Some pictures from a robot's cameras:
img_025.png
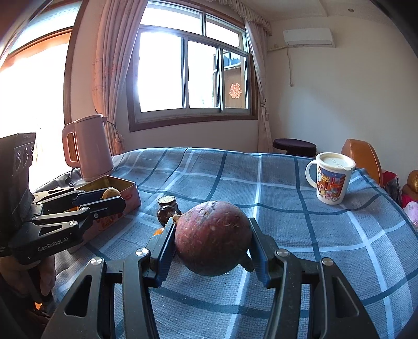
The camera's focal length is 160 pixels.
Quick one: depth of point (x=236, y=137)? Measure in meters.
About 2.05 meters.
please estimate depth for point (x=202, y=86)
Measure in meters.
Its depth is about 1.61 meters.
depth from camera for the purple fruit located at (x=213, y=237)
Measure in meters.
About 0.08 meters from the camera.
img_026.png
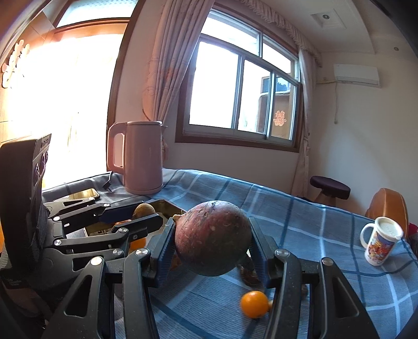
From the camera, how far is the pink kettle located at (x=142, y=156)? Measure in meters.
I'd estimate 0.46 meters.
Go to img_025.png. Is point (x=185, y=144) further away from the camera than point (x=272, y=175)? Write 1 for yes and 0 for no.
1
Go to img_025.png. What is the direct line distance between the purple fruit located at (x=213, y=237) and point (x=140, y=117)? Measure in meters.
Around 1.42 meters, point to point.
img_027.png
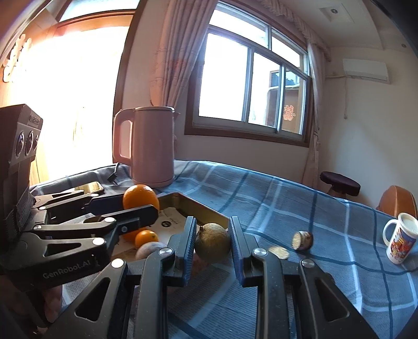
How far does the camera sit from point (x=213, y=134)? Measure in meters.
1.31 meters or so.
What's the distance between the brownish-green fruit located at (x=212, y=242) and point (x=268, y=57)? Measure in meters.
Approximately 2.00 meters.
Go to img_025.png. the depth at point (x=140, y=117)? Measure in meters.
About 1.22 meters from the camera.
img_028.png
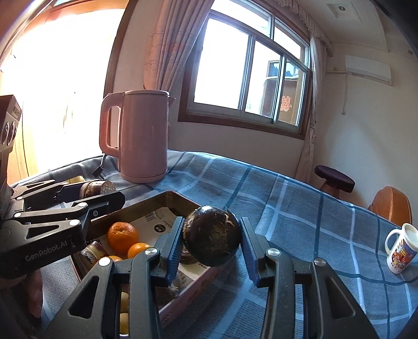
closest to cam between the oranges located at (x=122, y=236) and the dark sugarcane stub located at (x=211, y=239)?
The dark sugarcane stub is closer.
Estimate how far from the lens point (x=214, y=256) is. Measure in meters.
Depth: 0.09 meters.
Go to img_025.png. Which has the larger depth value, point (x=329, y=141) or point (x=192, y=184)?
That would be point (x=329, y=141).
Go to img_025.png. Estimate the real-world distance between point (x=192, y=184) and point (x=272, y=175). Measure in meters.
I'd say 0.21 meters.
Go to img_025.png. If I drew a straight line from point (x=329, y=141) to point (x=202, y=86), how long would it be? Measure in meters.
roughly 1.86 meters
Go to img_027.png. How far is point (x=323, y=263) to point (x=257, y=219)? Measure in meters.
Approximately 0.17 meters.
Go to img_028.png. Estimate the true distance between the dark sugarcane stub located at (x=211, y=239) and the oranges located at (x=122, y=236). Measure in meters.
My estimate is 0.14 meters.
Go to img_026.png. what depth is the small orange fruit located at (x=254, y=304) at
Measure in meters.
About 0.15 meters from the camera.
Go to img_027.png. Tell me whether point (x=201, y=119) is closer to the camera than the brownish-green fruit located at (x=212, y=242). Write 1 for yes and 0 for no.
0
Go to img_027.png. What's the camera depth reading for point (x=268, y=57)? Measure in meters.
Maybe 1.33 meters.
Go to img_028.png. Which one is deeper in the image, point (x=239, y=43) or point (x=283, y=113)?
Point (x=283, y=113) is further away.
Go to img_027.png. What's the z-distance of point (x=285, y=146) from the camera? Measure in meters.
It's 1.79 meters away.
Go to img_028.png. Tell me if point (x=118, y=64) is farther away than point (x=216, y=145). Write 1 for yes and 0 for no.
0
